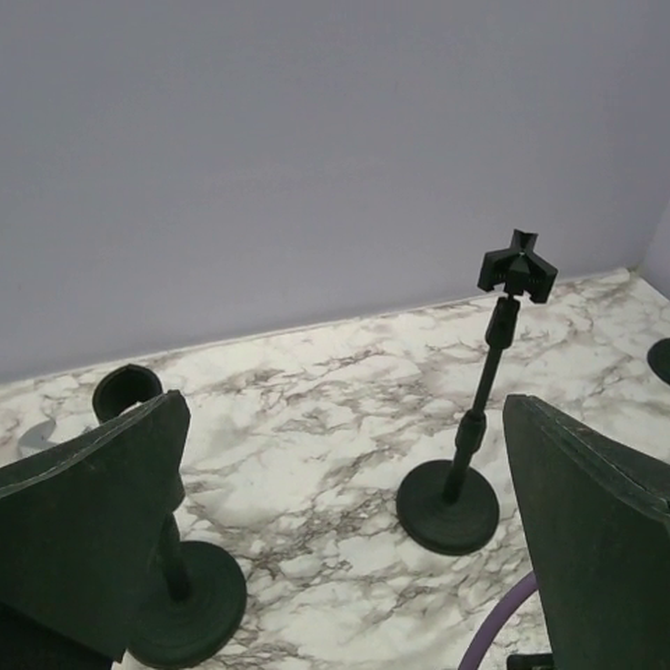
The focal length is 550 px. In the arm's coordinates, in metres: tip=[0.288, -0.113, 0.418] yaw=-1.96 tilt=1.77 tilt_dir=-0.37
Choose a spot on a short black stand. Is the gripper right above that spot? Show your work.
Short black stand: pixel (166, 586)
Spot straight below the gripper: below the image
Error right in the image: about -0.144 m
Error up in the image: about 0.133 m
Image right, in the arm's axes = (cos(yaw), sin(yaw)) = (cos(-1.96), sin(-1.96)) = (-0.379, -0.925)
Image up, in the arm's axes = (-sin(yaw), cos(yaw)) = (0.925, -0.379)
Move = error right * image right + error up * image up = -0.144 * (-0.379, -0.925) + 0.133 * (0.925, -0.379) = (0.178, 0.083) m
Goal = tip + move = (0.288, -0.113) + (0.178, 0.083) = (0.466, -0.030) m
Length of the move = sqrt(0.178^2 + 0.083^2) = 0.196 m
Lined up (within 0.02 m)? 0.196 >= 0.02, so no
